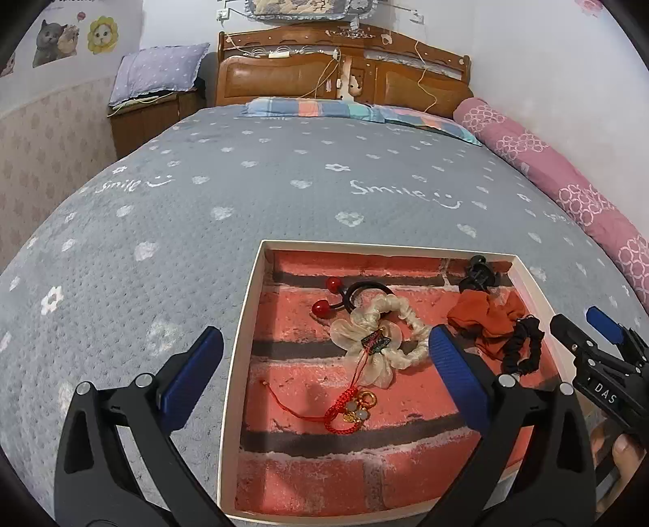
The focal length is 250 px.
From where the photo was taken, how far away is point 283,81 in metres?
1.25

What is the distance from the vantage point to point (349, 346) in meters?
0.18

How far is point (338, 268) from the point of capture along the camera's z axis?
26.8 cm

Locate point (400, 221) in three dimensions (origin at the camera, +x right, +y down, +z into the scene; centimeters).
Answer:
(11.6, -5.6, 36.9)

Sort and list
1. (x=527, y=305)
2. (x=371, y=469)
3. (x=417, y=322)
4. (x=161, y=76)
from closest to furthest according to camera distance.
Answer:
(x=371, y=469)
(x=417, y=322)
(x=527, y=305)
(x=161, y=76)

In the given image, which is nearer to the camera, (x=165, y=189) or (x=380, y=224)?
(x=380, y=224)

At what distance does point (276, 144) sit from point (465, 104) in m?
1.38

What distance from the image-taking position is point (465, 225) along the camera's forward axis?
1.277 ft

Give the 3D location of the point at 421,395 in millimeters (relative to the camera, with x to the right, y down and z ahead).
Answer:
(78, 110, 169)

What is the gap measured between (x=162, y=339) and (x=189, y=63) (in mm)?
1666

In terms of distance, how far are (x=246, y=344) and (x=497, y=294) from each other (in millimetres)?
291

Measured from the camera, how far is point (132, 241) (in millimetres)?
278

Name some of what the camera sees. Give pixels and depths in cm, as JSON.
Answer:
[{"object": "shallow white-rimmed box", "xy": [243, 344], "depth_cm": 17.4}, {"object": "cream scrunchie", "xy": [399, 307], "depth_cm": 21.2}, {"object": "grey bedspread", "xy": [284, 182], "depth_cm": 44.7}, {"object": "black scrunchie", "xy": [523, 349], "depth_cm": 17.3}, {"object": "orange scrunchie", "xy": [487, 315], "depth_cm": 17.6}]

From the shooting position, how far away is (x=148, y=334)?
0.18m

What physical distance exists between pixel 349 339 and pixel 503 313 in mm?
136

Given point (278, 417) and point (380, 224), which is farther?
point (380, 224)

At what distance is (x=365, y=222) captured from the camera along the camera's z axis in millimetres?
356

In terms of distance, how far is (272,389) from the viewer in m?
0.17
